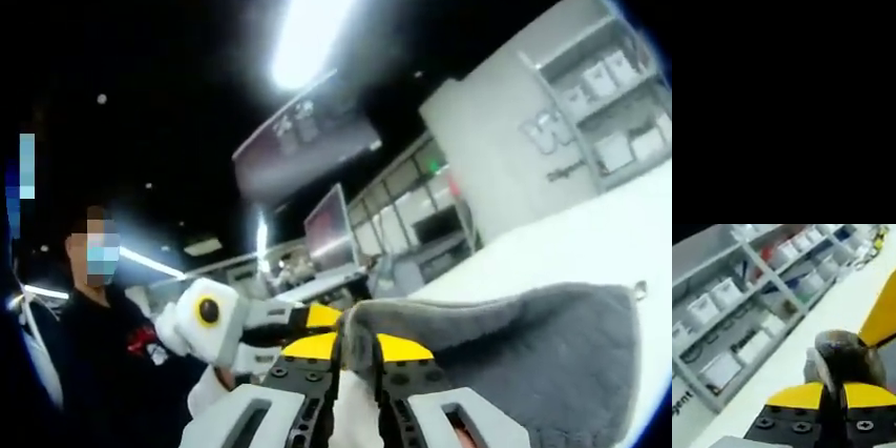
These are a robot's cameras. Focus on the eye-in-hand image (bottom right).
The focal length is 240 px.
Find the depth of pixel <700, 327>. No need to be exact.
225 centimetres

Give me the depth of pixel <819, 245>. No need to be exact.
401 centimetres

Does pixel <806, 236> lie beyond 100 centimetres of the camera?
Yes

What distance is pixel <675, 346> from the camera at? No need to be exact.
220 centimetres

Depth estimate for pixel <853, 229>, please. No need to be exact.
448 centimetres

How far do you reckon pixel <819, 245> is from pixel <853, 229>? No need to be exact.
114 centimetres

